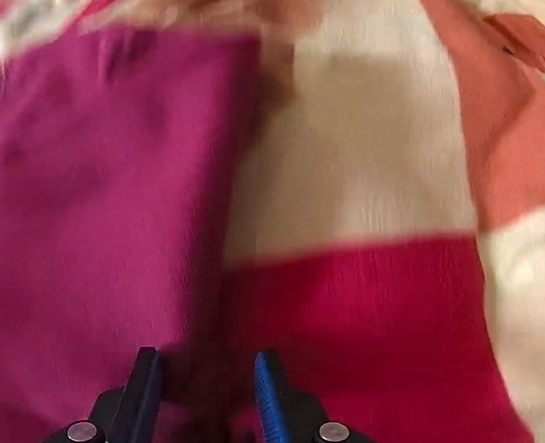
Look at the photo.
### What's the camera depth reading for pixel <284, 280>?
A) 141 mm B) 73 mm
A

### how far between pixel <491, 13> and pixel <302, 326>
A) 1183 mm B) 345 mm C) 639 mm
B

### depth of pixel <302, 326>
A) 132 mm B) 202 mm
A

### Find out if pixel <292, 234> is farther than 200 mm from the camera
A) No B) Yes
A

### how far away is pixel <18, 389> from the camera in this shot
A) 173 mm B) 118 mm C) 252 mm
B

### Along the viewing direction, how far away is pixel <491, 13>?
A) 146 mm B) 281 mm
B

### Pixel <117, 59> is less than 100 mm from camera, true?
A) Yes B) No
B

